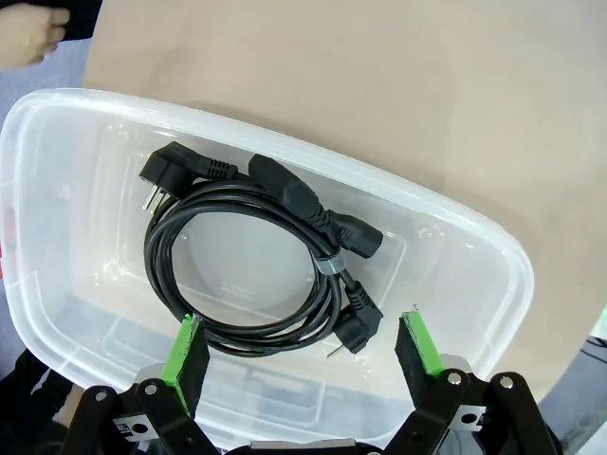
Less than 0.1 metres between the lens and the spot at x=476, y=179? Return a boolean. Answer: False
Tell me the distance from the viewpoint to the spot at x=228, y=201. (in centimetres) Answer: Roughly 21 centimetres from the viewpoint.
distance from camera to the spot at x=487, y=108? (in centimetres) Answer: Around 23 centimetres.
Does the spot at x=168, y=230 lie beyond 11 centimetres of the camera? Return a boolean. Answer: True
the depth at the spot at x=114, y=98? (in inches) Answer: It's 6 inches away.
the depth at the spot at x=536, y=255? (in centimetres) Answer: It's about 27 centimetres away.
